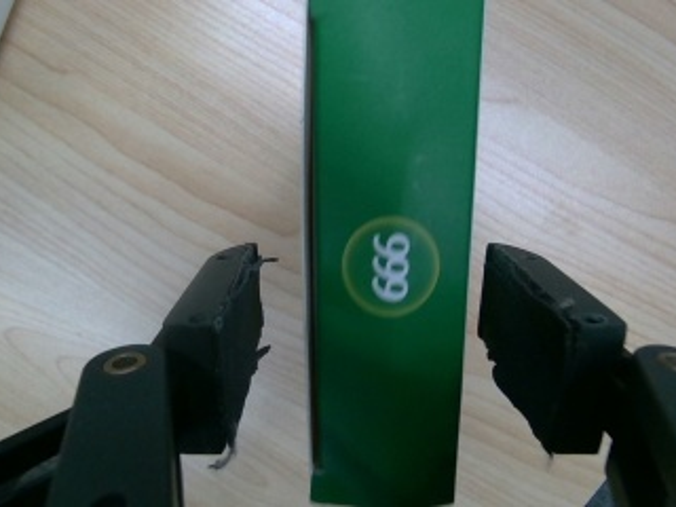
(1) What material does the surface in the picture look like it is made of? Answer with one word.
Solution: Wood
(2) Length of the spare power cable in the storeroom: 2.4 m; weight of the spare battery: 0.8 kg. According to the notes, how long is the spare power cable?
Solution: The spare power cable is 2.4 m long.
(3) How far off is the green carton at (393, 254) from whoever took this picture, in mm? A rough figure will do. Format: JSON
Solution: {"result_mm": 89}
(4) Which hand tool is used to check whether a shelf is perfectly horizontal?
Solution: A spirit level
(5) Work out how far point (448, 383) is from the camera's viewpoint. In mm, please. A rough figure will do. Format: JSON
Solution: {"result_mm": 84}
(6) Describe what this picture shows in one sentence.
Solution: A green box with a pale number-like logo in a circle lies between the two open black jaws of a gripper, above a light wood-grain surface.
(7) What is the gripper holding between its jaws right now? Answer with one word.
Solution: Nothing
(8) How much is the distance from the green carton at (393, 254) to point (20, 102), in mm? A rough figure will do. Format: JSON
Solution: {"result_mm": 213}
